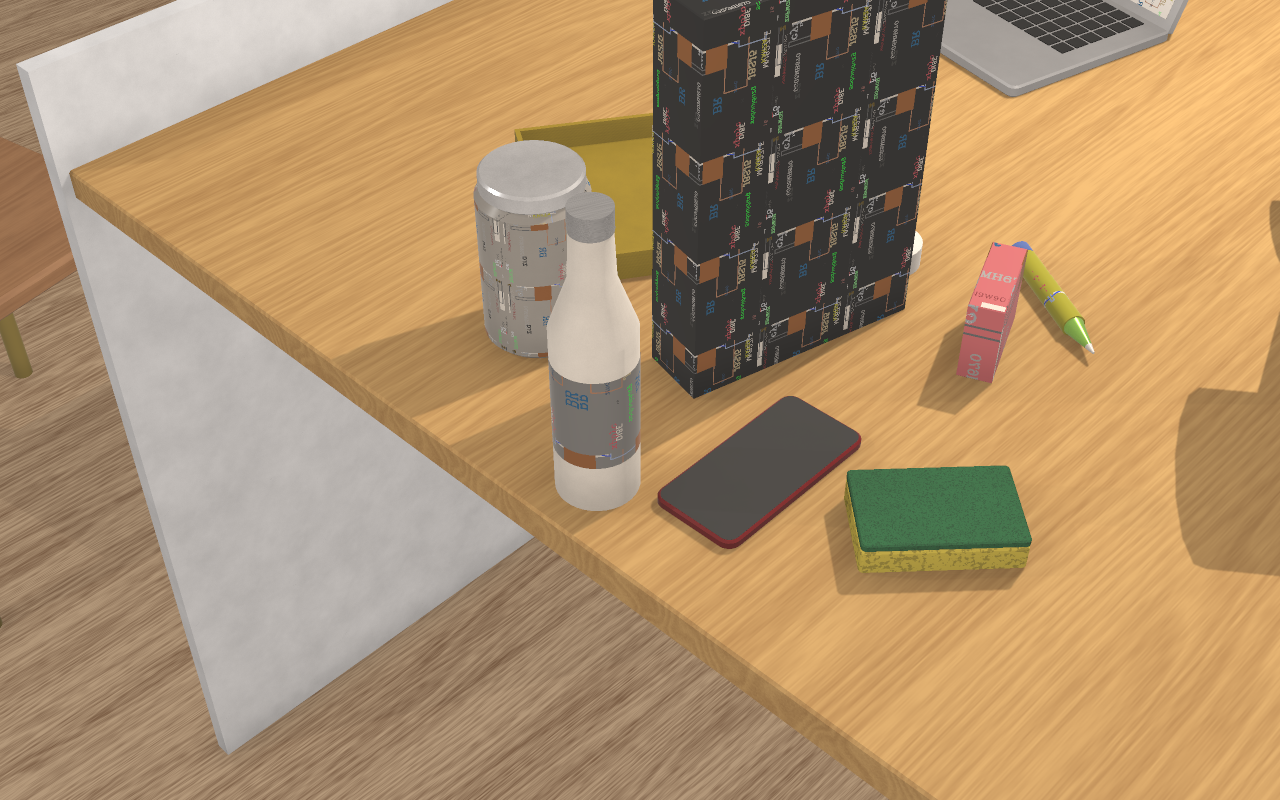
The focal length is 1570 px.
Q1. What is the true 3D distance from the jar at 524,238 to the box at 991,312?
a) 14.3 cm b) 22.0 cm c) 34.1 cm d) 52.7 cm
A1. c

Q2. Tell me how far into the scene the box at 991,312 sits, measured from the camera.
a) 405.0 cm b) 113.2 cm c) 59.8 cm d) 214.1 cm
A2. b

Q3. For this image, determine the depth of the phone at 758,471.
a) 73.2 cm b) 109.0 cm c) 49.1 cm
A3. b

